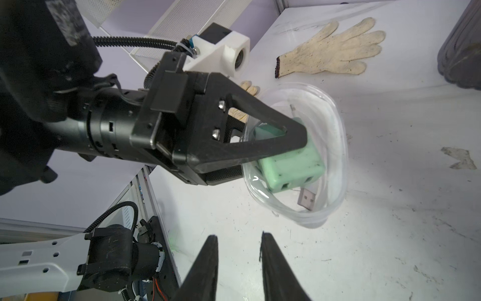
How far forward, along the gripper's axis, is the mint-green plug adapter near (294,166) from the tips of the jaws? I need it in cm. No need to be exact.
approx. 4 centimeters
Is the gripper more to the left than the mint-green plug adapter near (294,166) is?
yes
